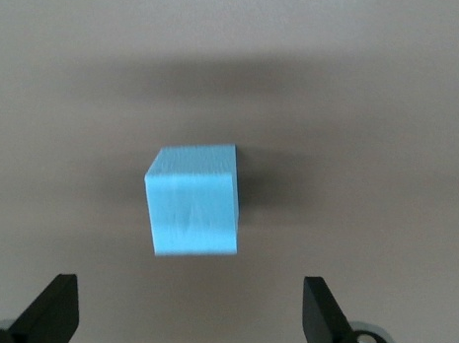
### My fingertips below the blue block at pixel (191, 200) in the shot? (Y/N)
Y

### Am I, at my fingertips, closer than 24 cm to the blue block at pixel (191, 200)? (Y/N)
Y

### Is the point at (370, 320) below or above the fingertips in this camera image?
below

